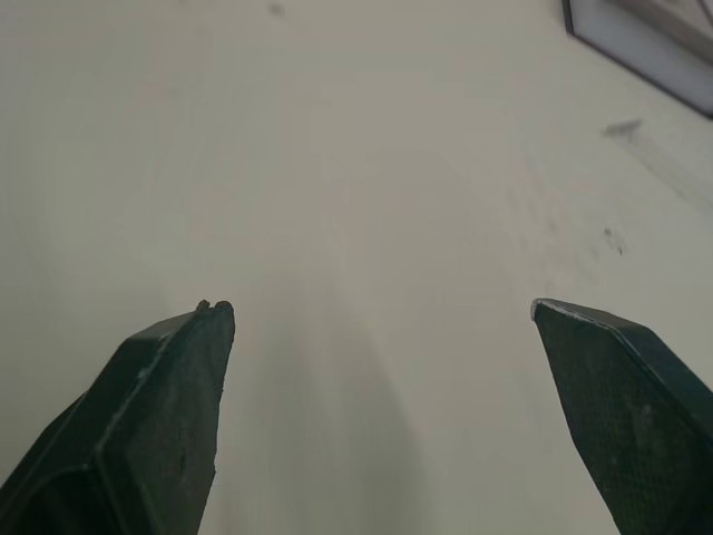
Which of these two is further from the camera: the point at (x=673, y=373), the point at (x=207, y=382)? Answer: The point at (x=207, y=382)
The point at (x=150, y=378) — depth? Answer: About 6.2 cm
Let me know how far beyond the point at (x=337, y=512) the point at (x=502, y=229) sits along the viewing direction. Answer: About 10.7 cm
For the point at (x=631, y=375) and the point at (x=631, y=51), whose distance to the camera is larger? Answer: The point at (x=631, y=51)
